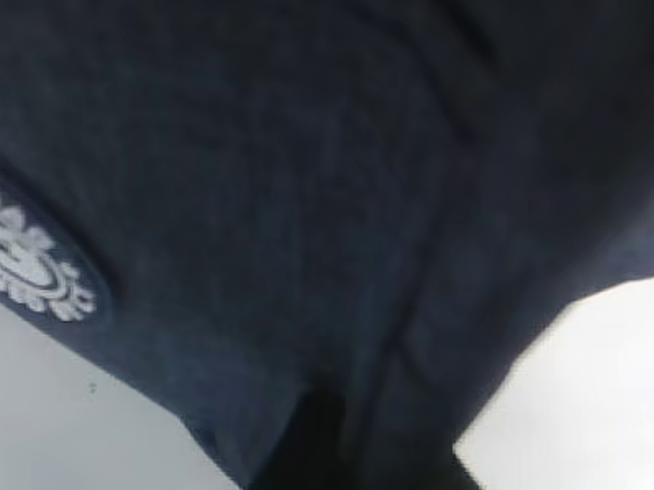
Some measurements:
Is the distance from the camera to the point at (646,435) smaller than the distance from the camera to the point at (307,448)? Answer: no
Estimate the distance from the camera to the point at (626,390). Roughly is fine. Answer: 20 cm
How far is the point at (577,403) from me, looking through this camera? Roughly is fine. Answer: 19 cm
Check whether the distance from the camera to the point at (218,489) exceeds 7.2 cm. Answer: yes
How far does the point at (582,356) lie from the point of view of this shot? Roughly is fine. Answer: 19 cm
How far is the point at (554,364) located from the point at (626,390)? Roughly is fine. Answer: 2 cm
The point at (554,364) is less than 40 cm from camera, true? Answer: yes
